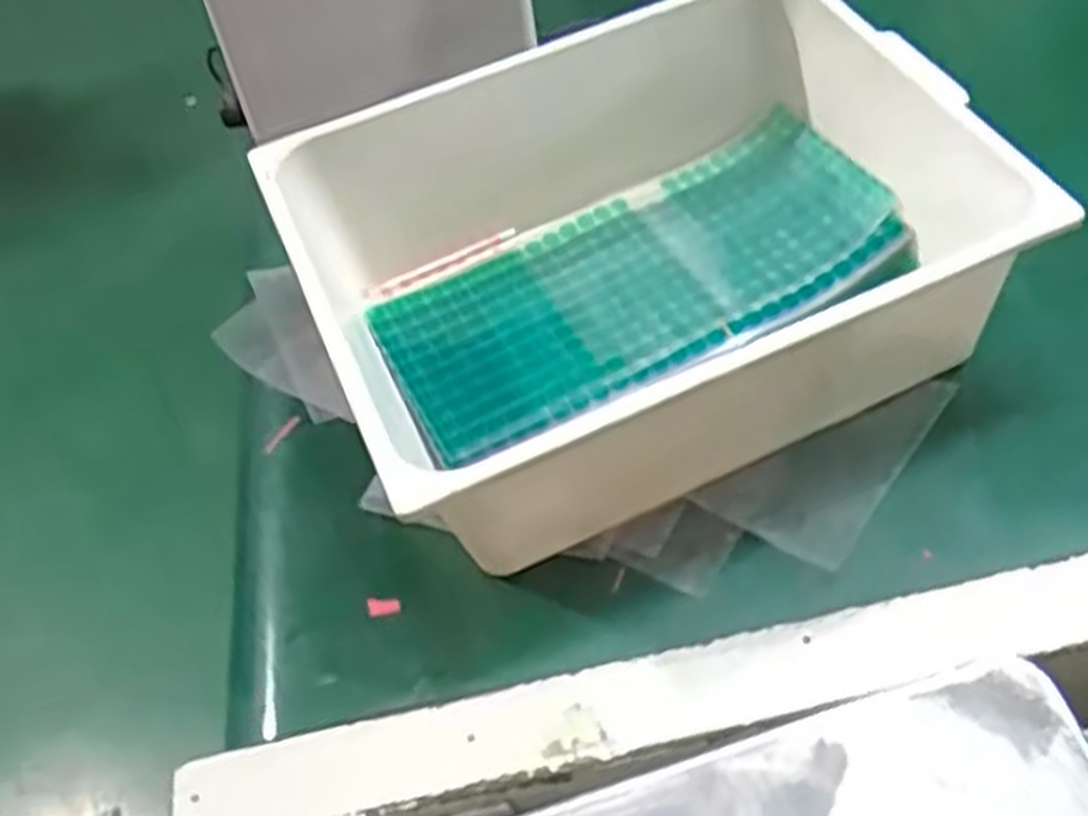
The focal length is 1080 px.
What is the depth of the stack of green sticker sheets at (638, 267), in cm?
66.3
